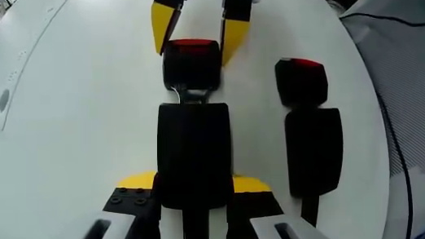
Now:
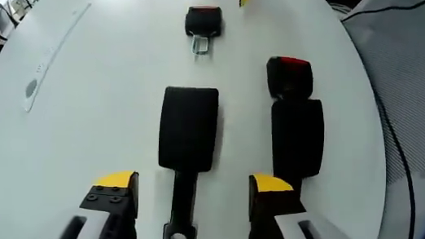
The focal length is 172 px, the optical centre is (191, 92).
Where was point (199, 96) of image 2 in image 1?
[205, 113]
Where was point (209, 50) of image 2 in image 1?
hidden
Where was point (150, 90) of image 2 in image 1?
[137, 103]
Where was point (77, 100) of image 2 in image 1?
[52, 116]
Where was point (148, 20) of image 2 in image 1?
[131, 16]
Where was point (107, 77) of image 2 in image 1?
[85, 87]
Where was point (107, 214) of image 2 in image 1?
on the gripper
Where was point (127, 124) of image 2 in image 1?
[113, 147]
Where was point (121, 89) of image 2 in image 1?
[102, 102]
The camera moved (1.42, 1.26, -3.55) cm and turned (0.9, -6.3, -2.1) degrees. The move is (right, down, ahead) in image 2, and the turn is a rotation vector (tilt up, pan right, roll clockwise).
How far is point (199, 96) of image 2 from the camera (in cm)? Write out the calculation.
In image 1: (205, 113)
Lens distortion: small
With the camera's turn undone = (205, 113) rotated by (-0.9, 6.3, 2.1) degrees = (223, 117)
Parallax in x = 223 - 199 = 24 px
Pixels from centre = 223 - 191 = 32 px
Depth = (focal length · move right - pixels from centre · move ahead) / parallax = (172 · 1.42 - 32 · (-3.55)) / 24 = (244.24 - (-113.6)) / 24 = 357.84 / 24 = 14.9 cm
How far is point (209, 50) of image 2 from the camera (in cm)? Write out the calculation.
In image 1: hidden, so can't triangulate
Depth by eye ≈ 20.7 cm
